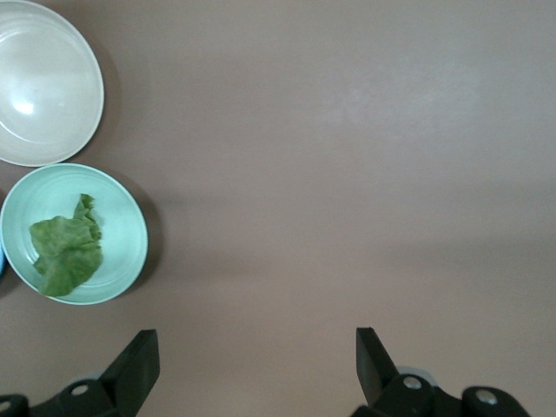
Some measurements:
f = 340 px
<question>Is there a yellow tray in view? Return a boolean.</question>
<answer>False</answer>
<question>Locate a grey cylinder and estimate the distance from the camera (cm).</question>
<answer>Not in this picture.</answer>
